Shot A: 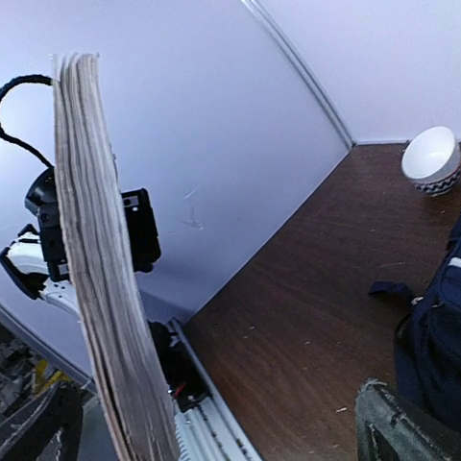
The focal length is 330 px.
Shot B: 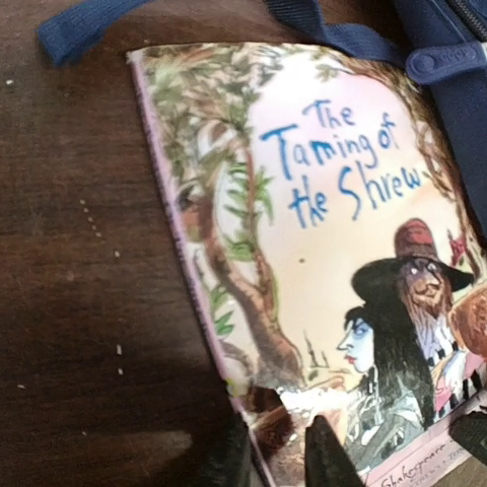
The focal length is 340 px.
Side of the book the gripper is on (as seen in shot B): left
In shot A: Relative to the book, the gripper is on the right.
